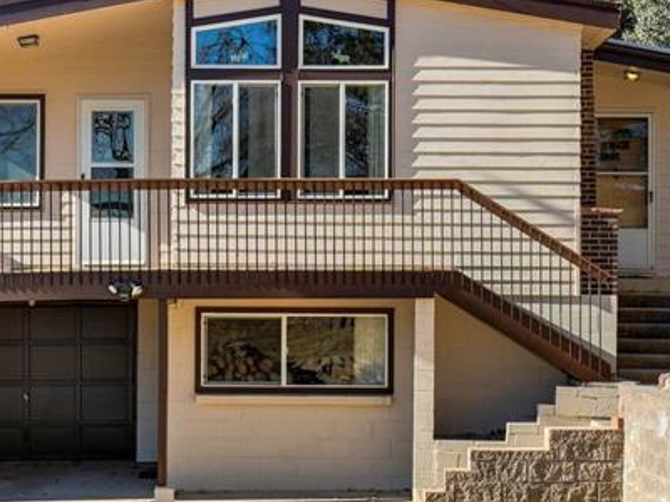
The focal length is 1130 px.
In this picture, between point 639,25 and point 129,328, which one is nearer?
point 129,328

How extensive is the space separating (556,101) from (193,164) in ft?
12.6

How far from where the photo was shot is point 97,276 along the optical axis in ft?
35.7

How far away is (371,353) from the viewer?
12.0 m

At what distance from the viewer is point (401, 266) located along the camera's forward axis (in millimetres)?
11509

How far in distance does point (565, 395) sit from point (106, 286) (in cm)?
453

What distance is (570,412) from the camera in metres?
10.9

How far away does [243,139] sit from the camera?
1180cm

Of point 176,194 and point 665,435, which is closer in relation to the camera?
point 665,435

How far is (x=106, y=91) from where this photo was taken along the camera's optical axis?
1299 centimetres

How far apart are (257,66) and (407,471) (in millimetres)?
4512

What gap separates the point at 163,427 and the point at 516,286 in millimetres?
3856

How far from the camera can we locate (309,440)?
38.9ft

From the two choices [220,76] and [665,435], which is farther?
[220,76]

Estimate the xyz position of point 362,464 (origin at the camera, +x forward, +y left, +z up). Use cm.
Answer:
(1186, -28, -222)

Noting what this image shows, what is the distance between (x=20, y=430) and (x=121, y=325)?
1784 millimetres

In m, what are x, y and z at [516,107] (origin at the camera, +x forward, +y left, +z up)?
(11.88, -1.90, 1.51)

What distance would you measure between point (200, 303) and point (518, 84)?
13.3ft

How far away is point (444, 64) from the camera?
38.9 feet

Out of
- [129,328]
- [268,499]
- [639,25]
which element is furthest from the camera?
[639,25]

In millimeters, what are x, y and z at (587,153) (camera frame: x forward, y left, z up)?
(12355, -2733, 1072)

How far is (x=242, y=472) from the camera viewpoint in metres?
11.8

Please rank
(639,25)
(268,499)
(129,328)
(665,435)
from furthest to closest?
(639,25)
(129,328)
(268,499)
(665,435)
